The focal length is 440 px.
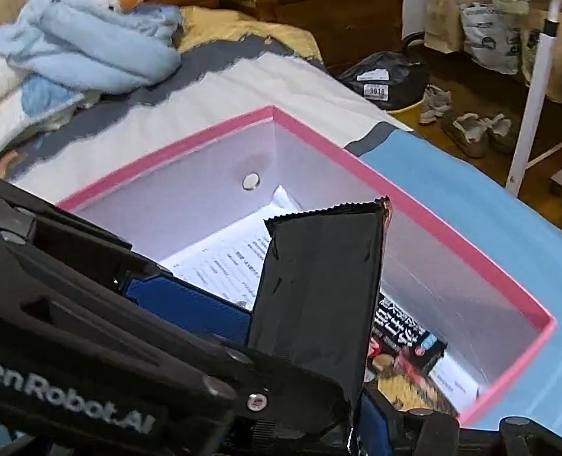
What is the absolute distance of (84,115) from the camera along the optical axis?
0.69 meters

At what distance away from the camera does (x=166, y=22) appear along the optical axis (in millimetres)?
773

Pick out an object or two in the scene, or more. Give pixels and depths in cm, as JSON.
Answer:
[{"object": "blue blanket", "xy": [85, 39], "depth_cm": 65.1}, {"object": "box", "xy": [449, 279], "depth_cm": 26.8}, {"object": "packet", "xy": [320, 292], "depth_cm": 15.3}]

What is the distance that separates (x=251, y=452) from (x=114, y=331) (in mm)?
74

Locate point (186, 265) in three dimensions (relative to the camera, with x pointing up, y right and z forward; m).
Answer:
(-0.033, -0.086, 0.396)

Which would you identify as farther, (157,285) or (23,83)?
(23,83)

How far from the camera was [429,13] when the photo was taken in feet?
4.80

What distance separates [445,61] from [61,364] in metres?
1.81

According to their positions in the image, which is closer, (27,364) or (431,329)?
(27,364)

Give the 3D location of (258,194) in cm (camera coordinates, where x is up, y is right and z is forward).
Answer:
(3.3, -2.1, 42.6)

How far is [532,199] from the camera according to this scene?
1.05 metres

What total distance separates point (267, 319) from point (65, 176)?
20.14 inches

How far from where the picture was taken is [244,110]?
618mm

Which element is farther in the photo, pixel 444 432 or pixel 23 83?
pixel 23 83

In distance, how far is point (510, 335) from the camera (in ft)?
0.76

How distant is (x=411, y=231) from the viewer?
28.6cm

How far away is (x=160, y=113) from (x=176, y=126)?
60 mm

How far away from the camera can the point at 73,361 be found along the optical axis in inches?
2.46
